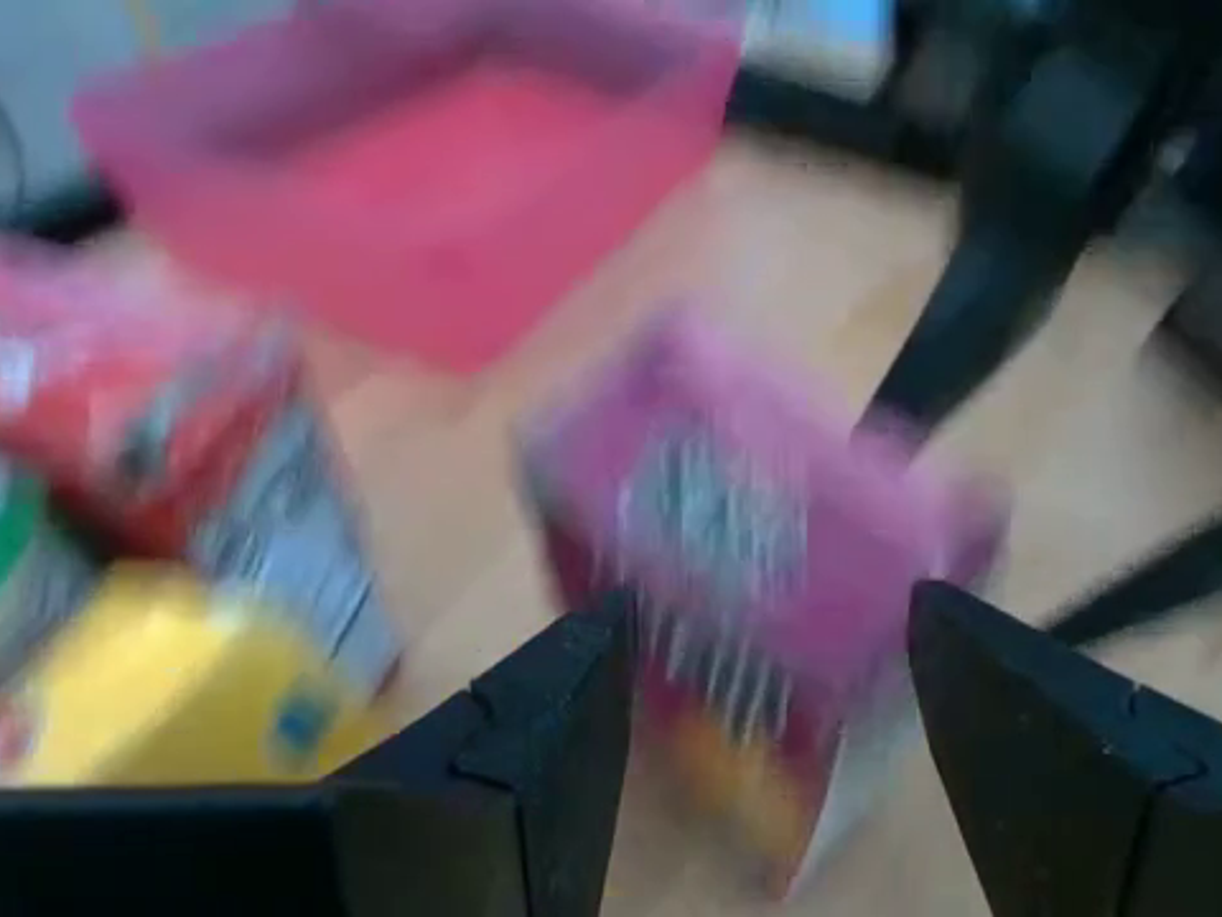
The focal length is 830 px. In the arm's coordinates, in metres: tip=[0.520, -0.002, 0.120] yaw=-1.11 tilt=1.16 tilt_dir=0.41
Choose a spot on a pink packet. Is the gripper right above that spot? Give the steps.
Pink packet: pixel (747, 551)
Spot straight below the gripper: (754, 658)
Offset right in the picture: about -0.001 m
Offset up in the picture: about 0.015 m
Picture right, in the arm's axes = (cos(yaw), sin(yaw)) = (cos(-1.11), sin(-1.11)) = (0.445, -0.896)
Picture up, in the arm's axes = (-sin(yaw), cos(yaw)) = (0.896, 0.445)
Move = offset right * picture right + offset up * picture up = -0.001 * (0.445, -0.896) + 0.015 * (0.896, 0.445) = (0.013, 0.008) m
Target = tip + move = (0.520, -0.002) + (0.013, 0.008) = (0.533, 0.006) m
Distance to move = sqrt(0.013^2 + 0.008^2) = 0.015 m
Lined up (within 0.02 m)? 0.015 < 0.02, so yes
